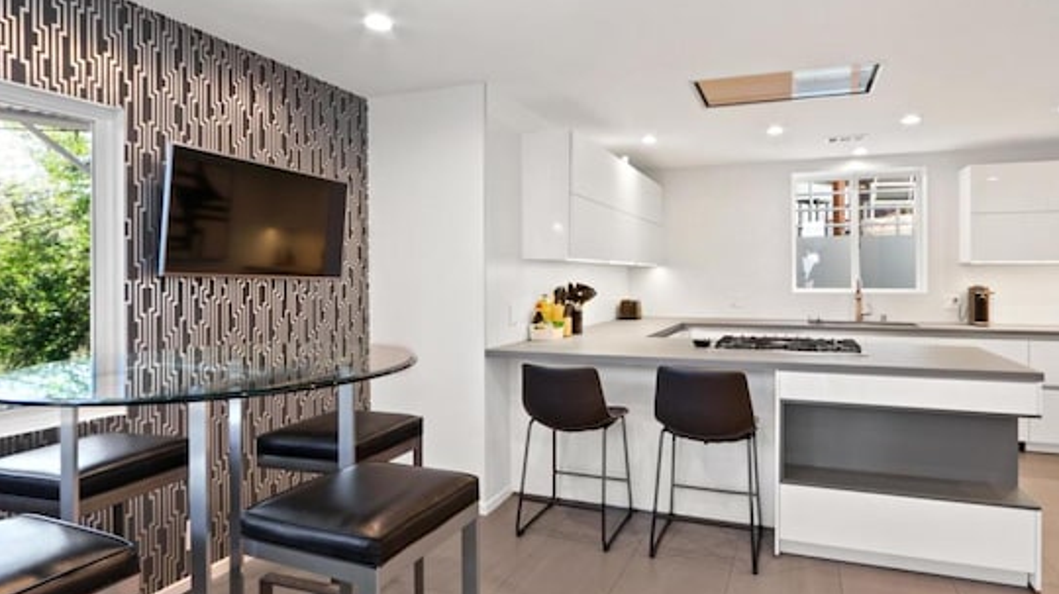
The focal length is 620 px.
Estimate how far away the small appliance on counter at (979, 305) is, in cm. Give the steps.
Endpoints: (979, 284), (977, 325)
Actual span ≈ 33.8 cm
Span in pixels = sqrt((979 - 977)^2 + (325 - 284)^2) = 41 px
Depth = focal length * actual span / span in pixels = 620 * 33.8 / 41 = 511.1 cm
